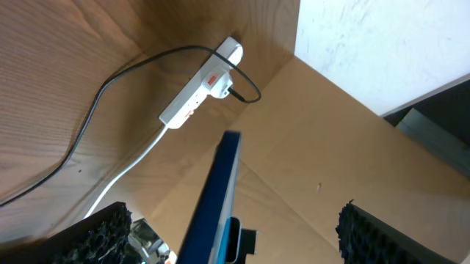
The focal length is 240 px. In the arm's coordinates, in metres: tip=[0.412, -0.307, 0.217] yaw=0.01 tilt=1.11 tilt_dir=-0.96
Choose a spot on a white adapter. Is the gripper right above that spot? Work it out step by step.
White adapter: at (211, 83)
Where the gripper would land: above the image
Gap right in the image: about 0.127 m
Gap up in the image: about -0.286 m
Image right, in the arm's axes = (cos(yaw), sin(yaw)) = (cos(0.01), sin(0.01)) = (1.000, 0.010)
Image up, in the arm's axes = (-sin(yaw), cos(yaw)) = (-0.010, 1.000)
Move = gap right * image right + gap up * image up = 0.127 * (1.000, 0.010) + (-0.286) * (-0.010, 1.000) = (0.130, -0.285) m
New position = tip + move = (0.412, -0.307) + (0.130, -0.285) = (0.542, -0.592) m
Length of the move = sqrt(0.130^2 + (-0.285)^2) = 0.313 m
Lined up (within 0.02 m)? 0.313 >= 0.02, so no
